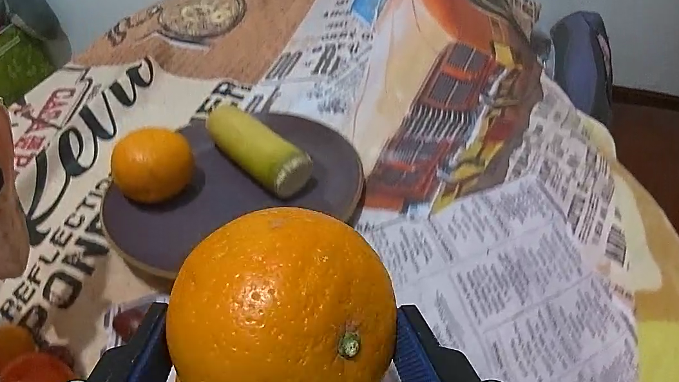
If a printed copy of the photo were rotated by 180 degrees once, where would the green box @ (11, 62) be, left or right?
Right

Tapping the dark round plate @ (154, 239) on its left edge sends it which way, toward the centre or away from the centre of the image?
Toward the centre

